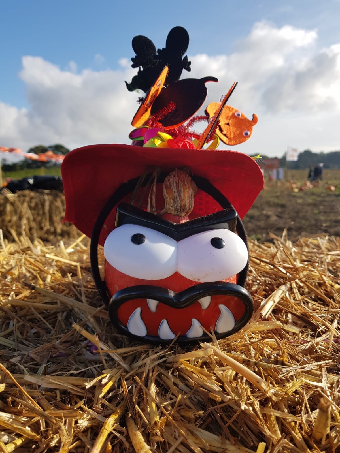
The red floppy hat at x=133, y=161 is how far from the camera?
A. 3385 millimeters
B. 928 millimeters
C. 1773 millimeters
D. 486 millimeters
D
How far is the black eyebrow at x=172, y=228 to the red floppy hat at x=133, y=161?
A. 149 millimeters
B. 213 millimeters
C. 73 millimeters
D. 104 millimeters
D
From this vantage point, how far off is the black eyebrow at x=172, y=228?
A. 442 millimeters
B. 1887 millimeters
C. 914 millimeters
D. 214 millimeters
A
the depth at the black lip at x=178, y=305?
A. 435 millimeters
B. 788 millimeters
A
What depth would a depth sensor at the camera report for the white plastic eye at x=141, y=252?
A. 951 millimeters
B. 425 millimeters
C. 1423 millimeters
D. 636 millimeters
B
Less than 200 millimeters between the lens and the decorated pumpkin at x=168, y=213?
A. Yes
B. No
B
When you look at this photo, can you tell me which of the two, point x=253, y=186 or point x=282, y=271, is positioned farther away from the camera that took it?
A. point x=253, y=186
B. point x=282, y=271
B
